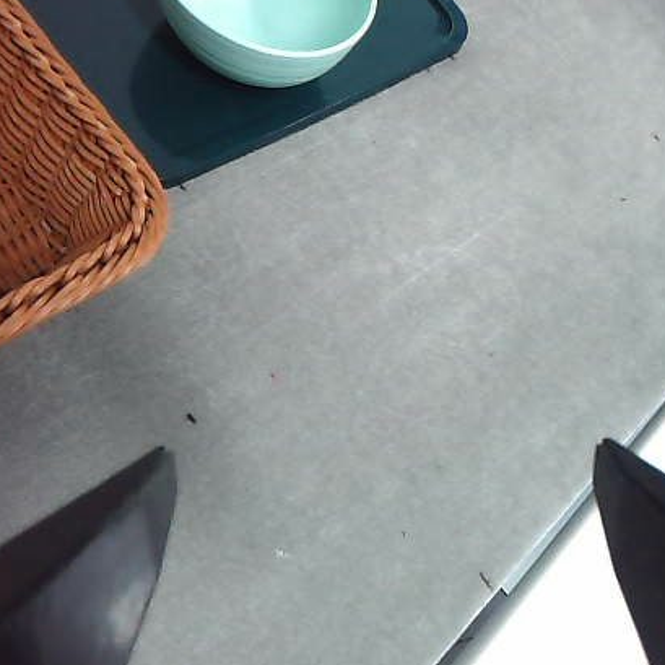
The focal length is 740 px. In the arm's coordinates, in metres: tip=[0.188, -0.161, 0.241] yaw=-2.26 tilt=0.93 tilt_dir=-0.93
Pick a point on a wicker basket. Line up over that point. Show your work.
Wicker basket: pixel (41, 204)
Going straight down, the gripper lands at: (224, 622)
Error right in the image ≈ -0.105 m
Error up in the image ≈ 0.168 m
Image right, in the arm's axes = (cos(yaw), sin(yaw)) = (cos(-2.26), sin(-2.26)) = (-0.636, -0.772)
Image up, in the arm's axes = (-sin(yaw), cos(yaw)) = (0.772, -0.636)
Move = error right * image right + error up * image up = -0.105 * (-0.636, -0.772) + 0.168 * (0.772, -0.636) = (0.196, -0.026) m
New position = tip + move = (0.188, -0.161) + (0.196, -0.026) = (0.384, -0.187) m
Distance to move = sqrt(0.196^2 + (-0.026)^2) = 0.198 m
Lined up already (within 0.02 m)? 0.198 >= 0.02, so no
